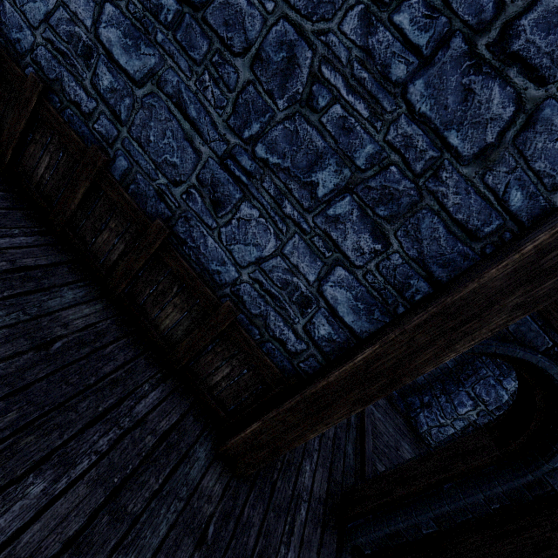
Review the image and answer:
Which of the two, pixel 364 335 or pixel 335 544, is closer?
pixel 364 335

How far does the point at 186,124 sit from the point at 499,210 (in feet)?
8.28

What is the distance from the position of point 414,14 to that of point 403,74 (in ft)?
1.13

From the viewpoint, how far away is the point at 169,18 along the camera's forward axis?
227 cm

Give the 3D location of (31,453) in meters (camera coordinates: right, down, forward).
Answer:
(-1.62, 1.15, 1.83)

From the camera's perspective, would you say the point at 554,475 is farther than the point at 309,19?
Yes

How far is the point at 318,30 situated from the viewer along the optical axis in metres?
1.99

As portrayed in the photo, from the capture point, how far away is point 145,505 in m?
2.09

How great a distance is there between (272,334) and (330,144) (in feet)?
5.51

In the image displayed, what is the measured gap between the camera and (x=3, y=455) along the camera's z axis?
173cm

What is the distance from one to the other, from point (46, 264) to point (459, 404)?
7988 mm

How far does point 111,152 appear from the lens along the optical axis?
2.69m

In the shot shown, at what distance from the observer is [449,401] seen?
666cm

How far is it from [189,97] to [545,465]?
4.31 m

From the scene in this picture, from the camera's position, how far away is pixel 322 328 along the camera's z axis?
8.05 feet

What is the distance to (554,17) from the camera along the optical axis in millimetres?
1643

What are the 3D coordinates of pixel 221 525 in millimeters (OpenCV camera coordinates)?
(-494, 2100, 2379)

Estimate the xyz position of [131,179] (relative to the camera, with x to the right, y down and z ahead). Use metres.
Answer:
(-1.42, -0.96, 2.69)

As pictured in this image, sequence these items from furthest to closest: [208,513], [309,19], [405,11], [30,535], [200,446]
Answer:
[200,446] → [208,513] → [309,19] → [405,11] → [30,535]

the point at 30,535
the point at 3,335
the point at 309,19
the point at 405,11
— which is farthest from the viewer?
the point at 3,335

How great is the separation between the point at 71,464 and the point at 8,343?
102 centimetres

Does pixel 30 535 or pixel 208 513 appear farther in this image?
pixel 208 513

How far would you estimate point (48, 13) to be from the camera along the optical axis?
101 inches
